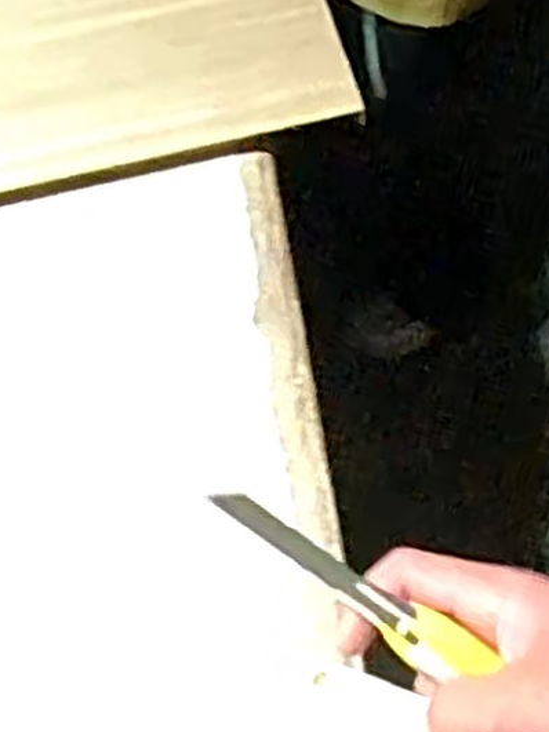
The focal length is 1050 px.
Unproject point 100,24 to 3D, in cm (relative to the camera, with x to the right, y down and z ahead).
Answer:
(-12.2, -23.7, 76.1)

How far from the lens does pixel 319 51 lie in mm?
732

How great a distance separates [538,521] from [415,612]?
4.107ft

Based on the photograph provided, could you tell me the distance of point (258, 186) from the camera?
27.43 inches

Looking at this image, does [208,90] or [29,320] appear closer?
[29,320]

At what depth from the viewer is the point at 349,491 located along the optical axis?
1.632 meters

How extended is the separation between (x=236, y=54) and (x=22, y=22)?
0.513ft

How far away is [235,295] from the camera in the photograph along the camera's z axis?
660mm

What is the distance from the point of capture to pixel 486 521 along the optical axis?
1.612 metres

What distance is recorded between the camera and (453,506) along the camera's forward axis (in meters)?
1.632

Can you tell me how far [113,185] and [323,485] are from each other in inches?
9.75

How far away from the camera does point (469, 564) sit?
0.405 m

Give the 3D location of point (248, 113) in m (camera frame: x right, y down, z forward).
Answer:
(-0.017, -0.164, 0.708)

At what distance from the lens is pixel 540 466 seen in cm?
159.8

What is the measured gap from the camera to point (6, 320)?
65.0cm

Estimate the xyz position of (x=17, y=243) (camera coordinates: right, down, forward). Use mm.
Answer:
(-163, -76, 674)

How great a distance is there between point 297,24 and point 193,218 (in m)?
0.164

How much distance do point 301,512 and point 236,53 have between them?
0.335 metres

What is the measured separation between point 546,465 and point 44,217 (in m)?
1.099
